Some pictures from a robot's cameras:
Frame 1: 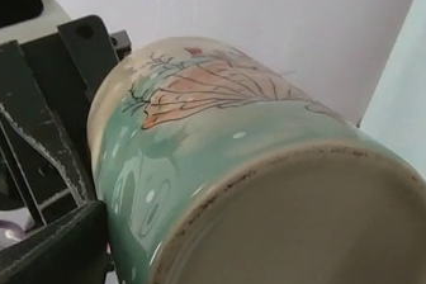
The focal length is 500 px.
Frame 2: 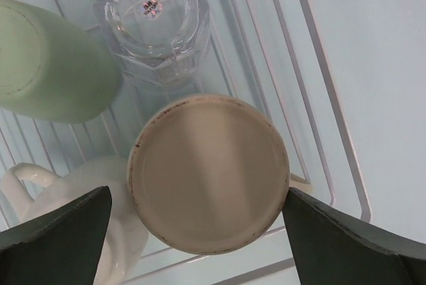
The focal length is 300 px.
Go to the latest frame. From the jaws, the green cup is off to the left as seen in the photo.
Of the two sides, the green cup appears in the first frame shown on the right.
